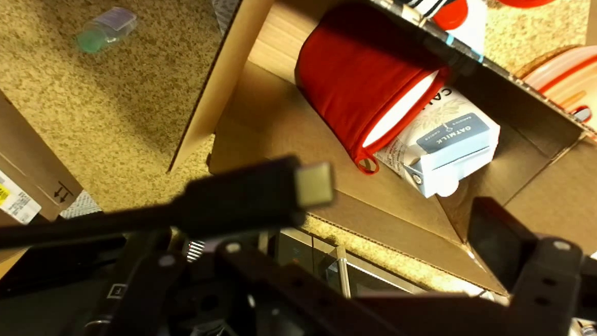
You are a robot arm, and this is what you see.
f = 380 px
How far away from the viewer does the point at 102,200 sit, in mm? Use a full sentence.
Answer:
The point at 102,200 appears at a camera distance of 702 millimeters.
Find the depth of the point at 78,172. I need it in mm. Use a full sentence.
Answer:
Seen from the camera, the point at 78,172 lies at a depth of 665 millimeters.
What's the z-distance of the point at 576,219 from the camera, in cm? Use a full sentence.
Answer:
In this image, the depth of the point at 576,219 is roughly 35.2 centimeters.
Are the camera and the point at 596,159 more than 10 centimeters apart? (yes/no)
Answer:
Yes
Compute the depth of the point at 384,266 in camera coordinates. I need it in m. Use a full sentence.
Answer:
In camera coordinates, the point at 384,266 has a depth of 0.810 meters.
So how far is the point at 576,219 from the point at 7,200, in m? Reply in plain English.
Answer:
Straight-line distance, the point at 576,219 to the point at 7,200: 0.775 meters.
